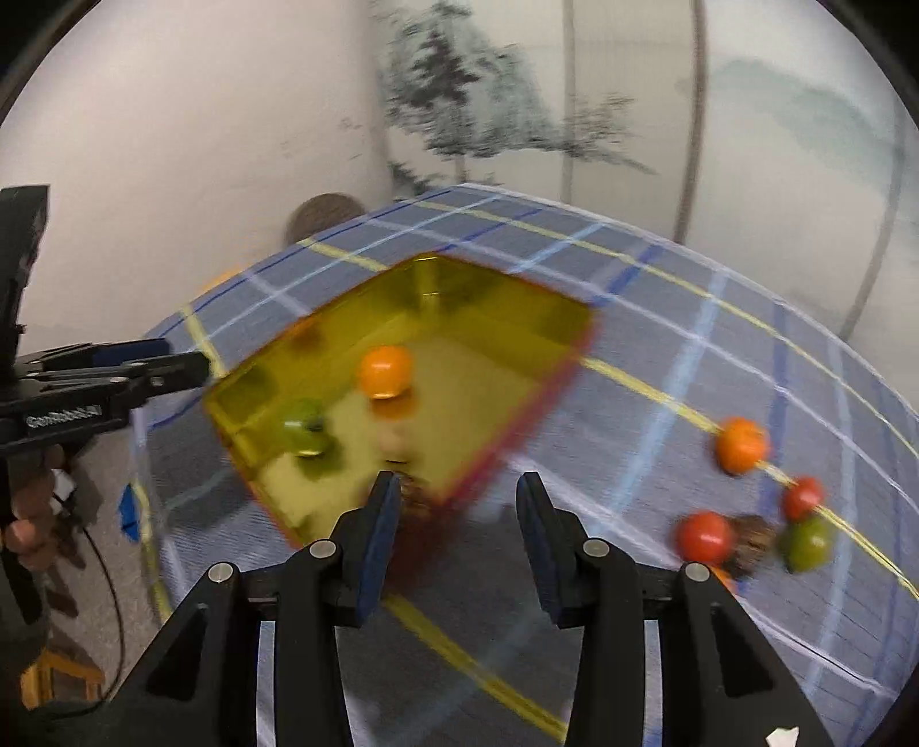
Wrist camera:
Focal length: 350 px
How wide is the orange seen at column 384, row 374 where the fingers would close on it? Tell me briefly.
About 1.5 inches.
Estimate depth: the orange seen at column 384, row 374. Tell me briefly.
About 9.0 inches.
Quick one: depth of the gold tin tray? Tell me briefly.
About 11.2 inches.
